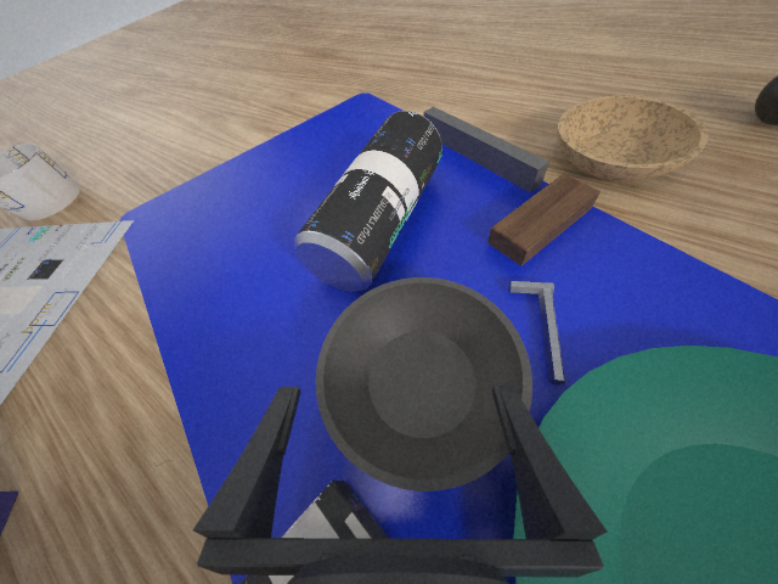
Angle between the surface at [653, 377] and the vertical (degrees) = 77
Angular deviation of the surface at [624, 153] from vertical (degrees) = 90
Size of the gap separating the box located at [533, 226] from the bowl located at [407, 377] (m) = 0.053
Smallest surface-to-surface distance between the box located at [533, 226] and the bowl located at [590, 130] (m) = 0.016
